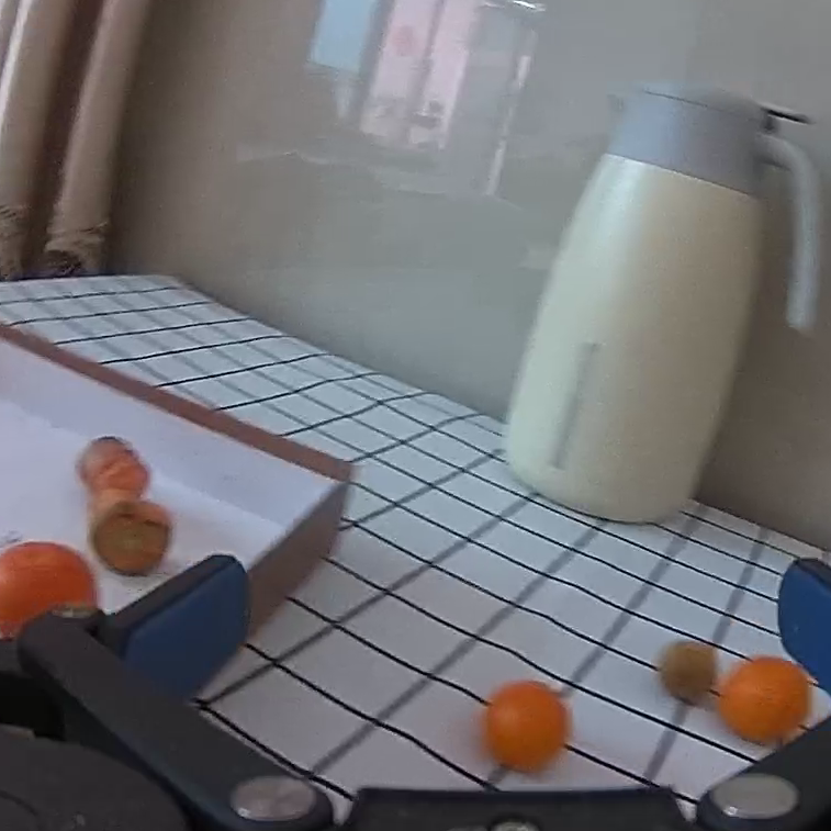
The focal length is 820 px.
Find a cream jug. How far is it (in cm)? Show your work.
Location: (648, 306)
Edges: (579, 511), (763, 109)
Size in pixels = √((763 − 579)² + (511 − 109)²) = 442 px
Physical size ≈ 27.4 cm
Depth = focal length × physical size ÷ size in pixels = 820 × 27.4 ÷ 442 = 50.8 cm
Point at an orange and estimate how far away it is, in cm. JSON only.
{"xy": [38, 586], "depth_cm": 23.7}
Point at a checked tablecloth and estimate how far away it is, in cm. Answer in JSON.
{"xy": [428, 460], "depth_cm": 53.3}
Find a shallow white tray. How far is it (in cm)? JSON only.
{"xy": [307, 517], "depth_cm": 32.4}
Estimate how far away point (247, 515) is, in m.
0.385
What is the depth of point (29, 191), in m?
0.728
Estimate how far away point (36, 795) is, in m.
0.050
